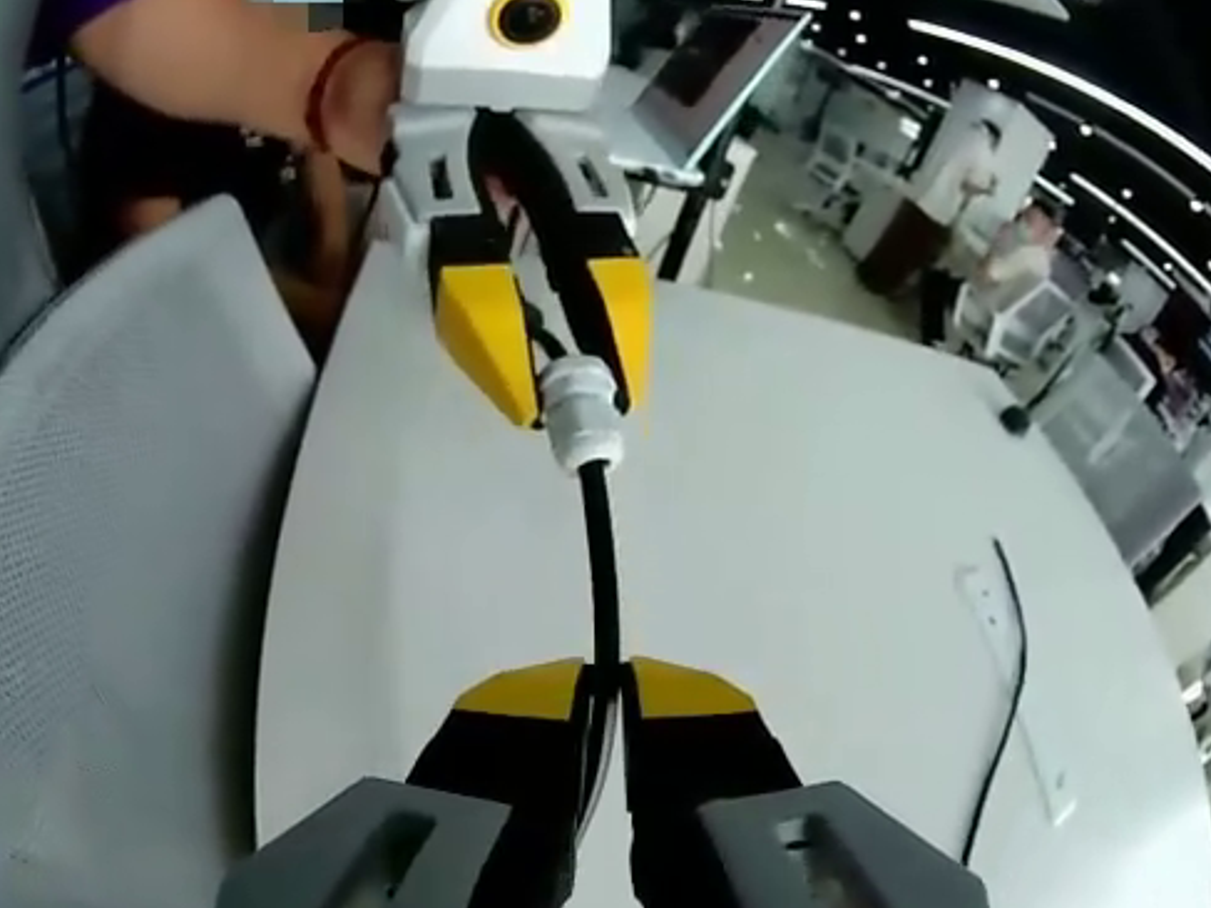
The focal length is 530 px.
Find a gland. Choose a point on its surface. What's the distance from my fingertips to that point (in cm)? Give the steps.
Where the fingertips would meet: pixel (603, 649), depth ~ 12.5 cm
Gland: pixel (583, 414), depth ~ 12.1 cm
Ahead = object depth - fingertip depth = 12.1 - 12.5 = -0.4 cm
Right of the fingertips ~ -0.5 cm
Down from the fingertips ~ -6.0 cm
Distance = sqrt(ahead**2 + right**2 + down**2) = sqrt((-0.4)**2 + (-0.5)**2 + (-6.0)**2) = 6.0 cm
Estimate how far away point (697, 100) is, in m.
0.575
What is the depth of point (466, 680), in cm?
25.4
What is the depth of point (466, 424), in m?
0.391
